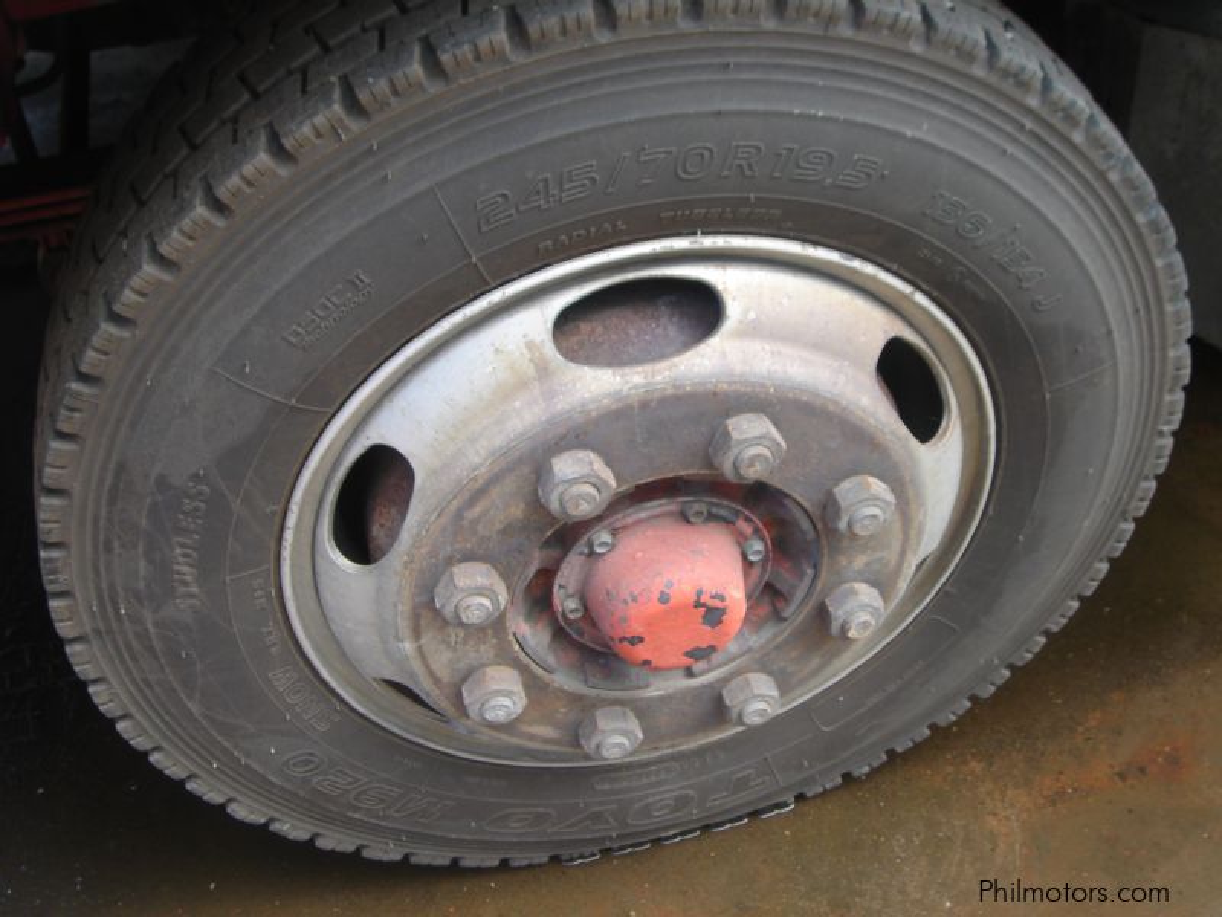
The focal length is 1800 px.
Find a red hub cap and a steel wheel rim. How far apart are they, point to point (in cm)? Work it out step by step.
Red hub cap: at (669, 592), depth ≈ 125.5 cm
Steel wheel rim: at (543, 315), depth ≈ 118.5 cm
Difference in the image plane ≈ 20.6 cm
Depth difference = 125.5 - 118.5 = 7.0 cm
Total distance = √(difference in the image plane² + depth difference²) = √(20.6² + 7.0²) = 21.8 cm
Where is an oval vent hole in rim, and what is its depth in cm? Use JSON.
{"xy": [637, 321], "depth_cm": 122.0}
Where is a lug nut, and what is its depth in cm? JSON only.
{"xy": [576, 485], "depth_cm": 119.6}
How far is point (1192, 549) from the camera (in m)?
1.797
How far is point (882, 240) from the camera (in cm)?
120.8
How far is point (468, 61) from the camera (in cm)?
108.7
